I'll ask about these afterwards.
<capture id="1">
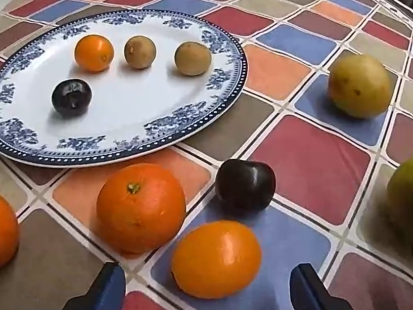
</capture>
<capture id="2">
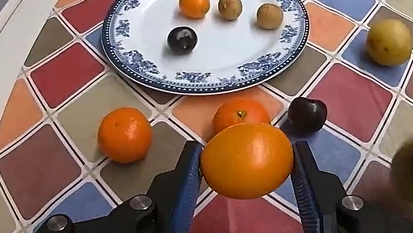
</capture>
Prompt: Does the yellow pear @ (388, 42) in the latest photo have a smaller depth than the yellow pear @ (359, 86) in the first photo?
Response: No.

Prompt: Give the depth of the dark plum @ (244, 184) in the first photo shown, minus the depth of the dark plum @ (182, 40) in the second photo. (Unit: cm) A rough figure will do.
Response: -11 centimetres.

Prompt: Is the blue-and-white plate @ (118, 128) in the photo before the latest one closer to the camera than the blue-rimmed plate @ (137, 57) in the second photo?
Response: Yes.

